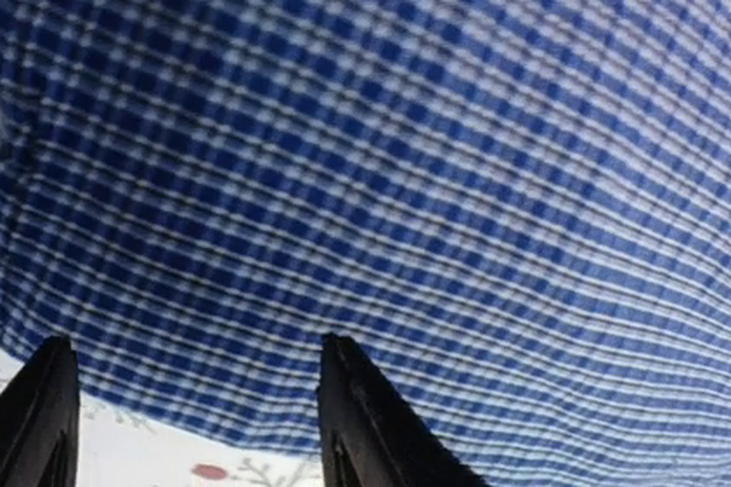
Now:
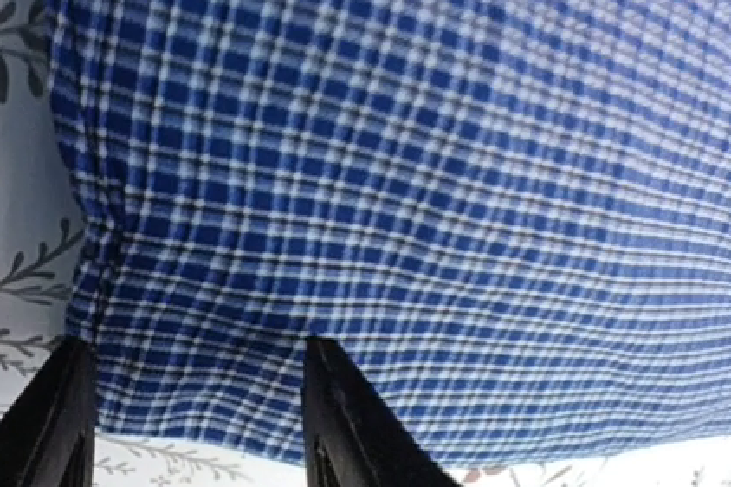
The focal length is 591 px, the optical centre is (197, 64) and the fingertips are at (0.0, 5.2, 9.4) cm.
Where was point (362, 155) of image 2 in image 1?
[297, 122]
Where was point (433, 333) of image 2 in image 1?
[358, 324]
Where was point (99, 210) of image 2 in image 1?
[16, 114]
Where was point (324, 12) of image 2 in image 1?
out of view
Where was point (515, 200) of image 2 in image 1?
[461, 195]
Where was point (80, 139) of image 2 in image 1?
[9, 49]
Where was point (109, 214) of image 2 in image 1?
[26, 120]
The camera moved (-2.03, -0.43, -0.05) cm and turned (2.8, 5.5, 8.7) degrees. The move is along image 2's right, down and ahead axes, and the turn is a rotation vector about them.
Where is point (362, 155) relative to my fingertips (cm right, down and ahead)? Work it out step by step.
Same point in image 1: (297, 122)
Lens distortion: small
Without the rotation = (297, 122) rotated by (-2.8, -5.5, -8.7) degrees = (250, 139)
Shift in x = 250 - 362 = -112 px
Pixels from centre = 250 - 197 = 53 px
Depth = (focal length · move right - pixels from centre · move ahead) / shift = (591 · (-2.03) - 53 · (-0.05)) / (-112) = (-1199.73 - (-2.65)) / (-112) = -1197.08 / (-112) = 10.7 cm
Right of the camera = (x - centre x) · depth / focal length = (362 - 197) · 10.7 / 591 = 3.0 cm
Down from the camera = (y - centre y) · depth / focal length = (155 - 64) · 10.7 / 591 = 1.6 cm
Offset = (right, down, depth) - fingertips = (3.0, 1.6, 10.7) - (0.0, 5.2, 9.4) = (3.0, -3.6, 1.3) cm
Would closing now pinch that exact spot? no
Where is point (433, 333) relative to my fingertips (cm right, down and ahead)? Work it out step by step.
Same point in image 1: (358, 324)
Lens distortion: too large to triangulate
Depth by eye ≈ 10.9 cm
Right of the camera ≈ 5.0 cm
Down from the camera ≈ 5.7 cm
Offset = (right, down, depth) - fingertips = (5.0, 5.7, 10.9) - (0.0, 5.2, 9.4) = (5.0, 0.5, 1.5) cm
Would closing now pinch that exact spot? maybe
